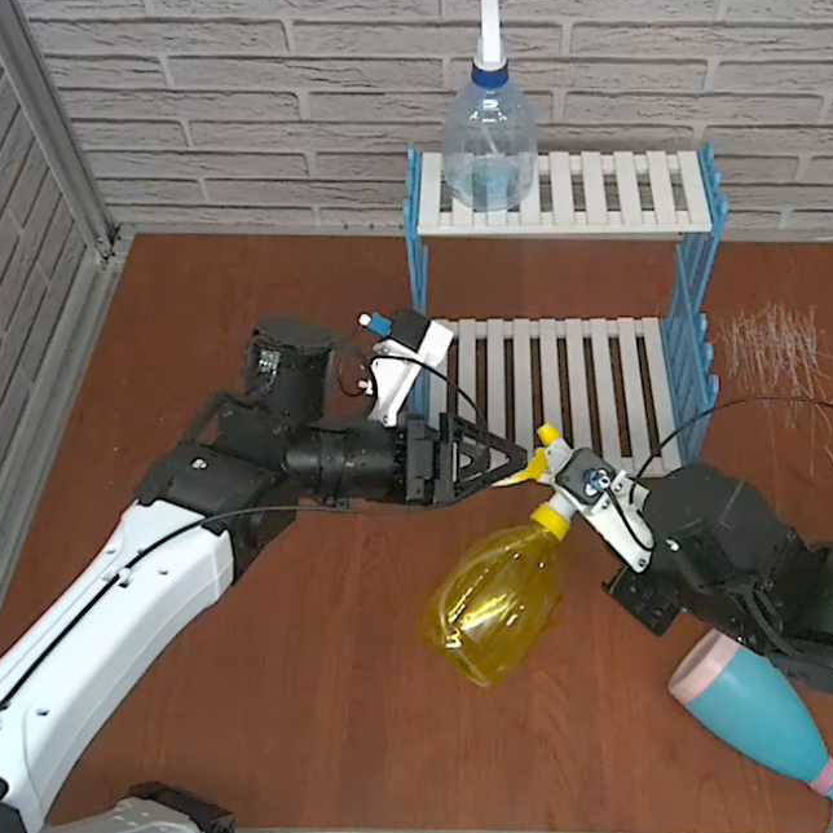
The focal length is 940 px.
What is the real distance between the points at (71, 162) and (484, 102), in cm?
62.2
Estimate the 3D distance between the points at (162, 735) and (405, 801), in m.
0.23
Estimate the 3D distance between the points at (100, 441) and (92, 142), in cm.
38.2
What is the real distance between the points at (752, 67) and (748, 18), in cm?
6.8
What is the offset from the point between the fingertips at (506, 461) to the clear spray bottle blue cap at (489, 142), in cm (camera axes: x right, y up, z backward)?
-1.5, 28.0, -15.0
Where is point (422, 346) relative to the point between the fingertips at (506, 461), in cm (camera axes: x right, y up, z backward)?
-6.4, 9.1, 2.9
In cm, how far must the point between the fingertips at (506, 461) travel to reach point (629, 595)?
14.2
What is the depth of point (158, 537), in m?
0.54
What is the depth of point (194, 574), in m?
0.53
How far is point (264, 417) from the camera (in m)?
0.61
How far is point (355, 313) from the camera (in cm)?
70.1
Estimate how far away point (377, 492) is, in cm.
67.7
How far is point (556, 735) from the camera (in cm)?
84.2
